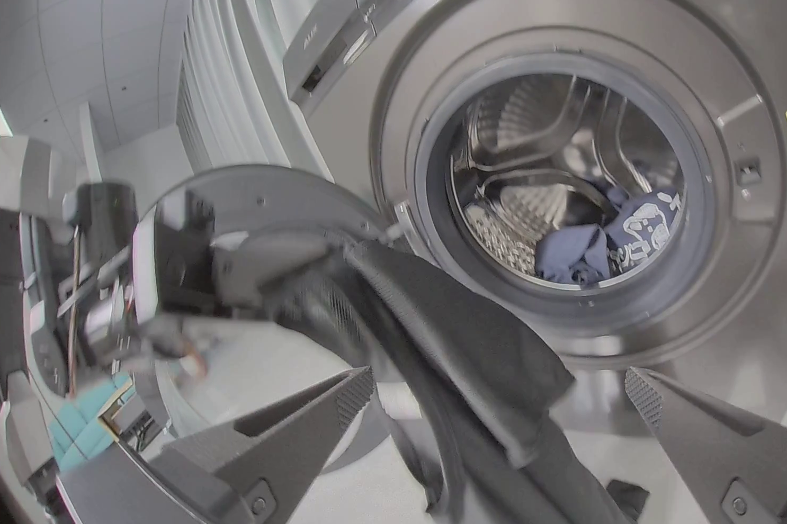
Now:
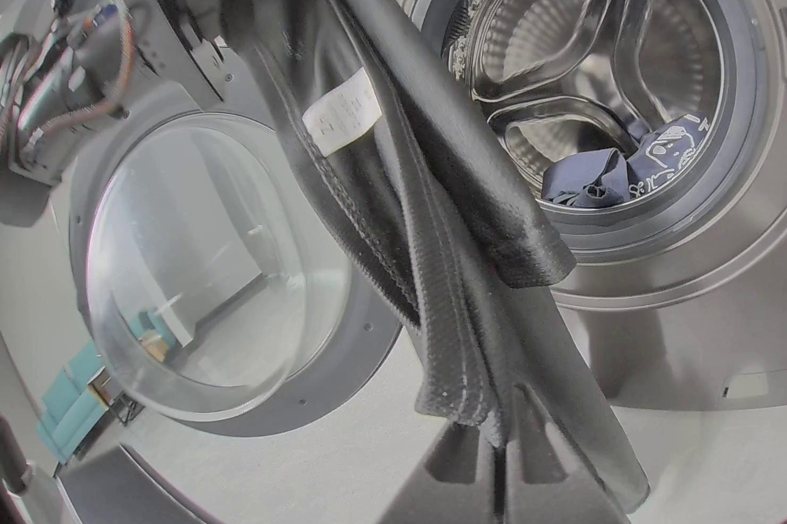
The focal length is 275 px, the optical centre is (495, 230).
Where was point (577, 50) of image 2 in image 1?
[564, 127]
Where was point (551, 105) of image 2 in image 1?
[541, 175]
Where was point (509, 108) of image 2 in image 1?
[504, 176]
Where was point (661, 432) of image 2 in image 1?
[643, 455]
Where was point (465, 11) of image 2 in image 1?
[464, 128]
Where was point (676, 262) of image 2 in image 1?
[639, 339]
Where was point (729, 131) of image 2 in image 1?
[679, 256]
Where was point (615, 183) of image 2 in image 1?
[596, 260]
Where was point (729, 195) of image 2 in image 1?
[678, 298]
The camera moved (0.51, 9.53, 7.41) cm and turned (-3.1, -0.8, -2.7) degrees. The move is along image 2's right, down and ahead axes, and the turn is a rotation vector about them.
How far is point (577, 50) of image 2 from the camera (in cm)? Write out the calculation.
Same point in image 1: (564, 127)
Lens distortion: too large to triangulate
Estimated depth ≈ 40.8 cm
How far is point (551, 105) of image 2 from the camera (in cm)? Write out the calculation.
Same point in image 1: (541, 175)
Lens distortion: too large to triangulate
Estimated depth ≈ 48.5 cm
